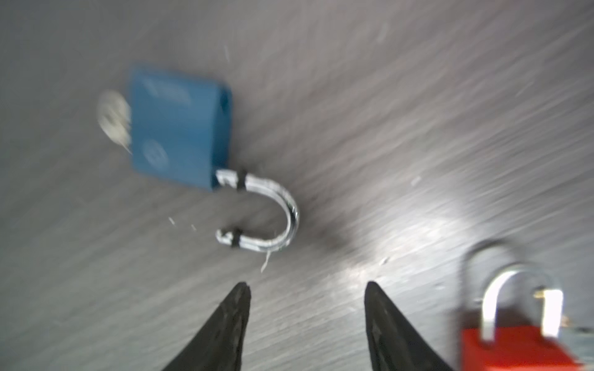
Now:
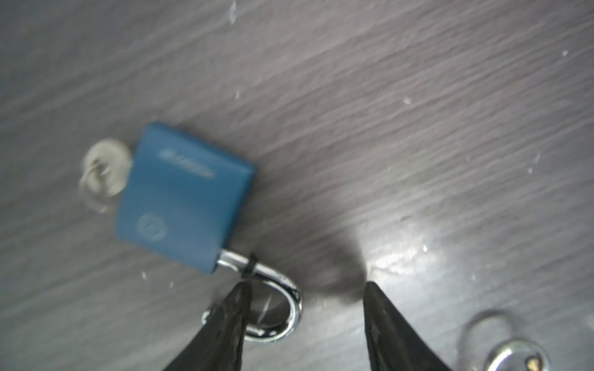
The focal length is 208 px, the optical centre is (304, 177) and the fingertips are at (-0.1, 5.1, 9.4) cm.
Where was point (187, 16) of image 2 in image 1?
out of view
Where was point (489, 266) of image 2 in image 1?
[486, 194]
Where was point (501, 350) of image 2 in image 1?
[501, 273]
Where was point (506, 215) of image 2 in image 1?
[498, 139]
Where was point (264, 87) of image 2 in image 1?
[248, 43]
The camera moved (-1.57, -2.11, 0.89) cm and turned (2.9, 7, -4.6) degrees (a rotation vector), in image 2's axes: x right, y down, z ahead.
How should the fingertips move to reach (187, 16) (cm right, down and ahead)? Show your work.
In image 1: out of view, so can't triangulate
Depth ≈ 8.0 cm
Right of the camera ≈ -4.6 cm
Down from the camera ≈ -5.8 cm
From the fingertips = (right, down, depth) - fingertips = (-4.6, -5.8, 8.0) - (-0.1, 5.1, 9.4) = (-4.5, -10.9, -1.4) cm
Would closing now pinch that exact spot? no
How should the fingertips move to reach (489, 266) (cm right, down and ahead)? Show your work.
In image 1: (486, 194)
Lens distortion: small
Corrected for the turn = (486, 194) rotated by (-2.9, -7, 4.6) degrees = (444, 215)
Parallax in y = 215 - 266 = -51 px
Pixels from centre = 215 - 177 = 38 px
Depth = (focal length × move down - pixels from centre × move ahead) / parallax = (208 × (-2.11) - 38 × 0.89) / (-51) = (-438.88 - 33.82) / (-51) = -472.7 / (-51) = 9.3 cm
Right of the camera ≈ 8.3 cm
Down from the camera ≈ 3.8 cm
From the fingertips = (right, down, depth) - fingertips = (8.3, 3.8, 9.3) - (-0.1, 5.1, 9.4) = (8.4, -1.3, -0.1) cm
Would closing now pinch that exact spot? no
